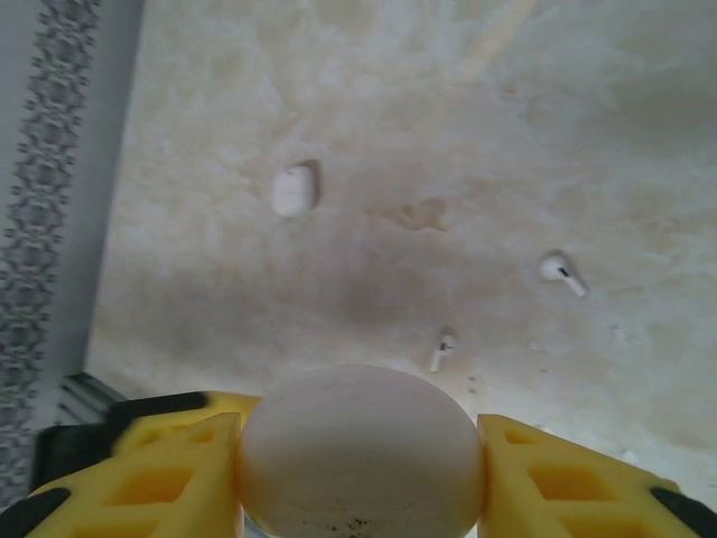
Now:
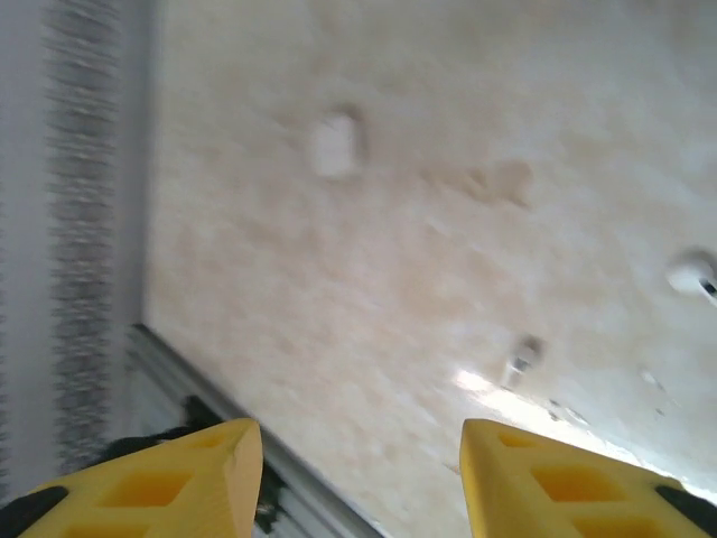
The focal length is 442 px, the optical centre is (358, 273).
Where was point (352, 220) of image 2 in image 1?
[306, 251]
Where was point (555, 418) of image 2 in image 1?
[473, 392]
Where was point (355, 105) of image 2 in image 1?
[311, 161]
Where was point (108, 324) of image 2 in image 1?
[39, 374]
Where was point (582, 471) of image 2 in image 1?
on the gripper
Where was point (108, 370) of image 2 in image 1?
[31, 424]
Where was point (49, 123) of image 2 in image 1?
[10, 171]
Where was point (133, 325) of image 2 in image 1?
[69, 376]
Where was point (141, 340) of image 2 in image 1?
[75, 389]
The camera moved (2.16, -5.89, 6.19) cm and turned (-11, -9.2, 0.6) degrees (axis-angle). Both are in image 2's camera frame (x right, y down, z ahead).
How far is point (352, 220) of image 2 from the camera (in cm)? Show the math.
Same point in image 1: (306, 251)
Lens distortion: small
With the camera's turn undone = (306, 251) rotated by (11, 9.2, -0.6) degrees = (376, 164)
Disparity in y = 164 − 220 = -56 px
Pixels from centre = 164 − 273 = -109 px
Depth = (focal length × move down − pixels from centre × move ahead) ÷ disparity = (442 × (-5.89) − (-109) × 6.19) ÷ (-56) = (-2603.38 − (-674.71)) ÷ (-56) = -1928.67 ÷ (-56) = 34.4 cm
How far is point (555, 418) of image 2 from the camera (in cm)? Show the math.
Same point in image 1: (473, 392)
Lens distortion: small
With the camera's turn undone = (473, 392) rotated by (11, 9.2, -0.6) degrees = (549, 307)
Disparity in y = 307 − 418 = -111 px
Pixels from centre = 307 − 273 = 34 px
Depth = (focal length × move down − pixels from centre × move ahead) ÷ disparity = (442 × (-5.89) − 34 × 6.19) ÷ (-111) = (-2603.38 − 210.46) ÷ (-111) = -2813.84 ÷ (-111) = 25.3 cm
